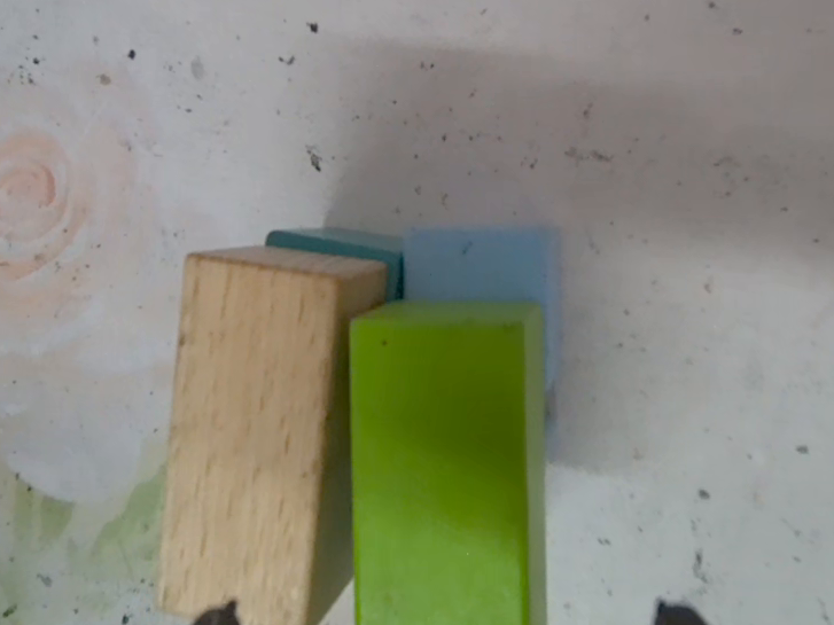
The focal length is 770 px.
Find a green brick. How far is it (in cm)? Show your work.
Position in the image: (447, 360)
Edge pixels: (353, 511), (543, 511)
Apparent size = 543 − 353 = 190 px
Real size ≈ 3.1 cm
Depth = focal length × real size / apparent size = 770 × 3.1 / 190 = 12.6 cm
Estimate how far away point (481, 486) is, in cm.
12.5
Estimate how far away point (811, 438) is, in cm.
16.7
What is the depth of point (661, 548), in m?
0.174
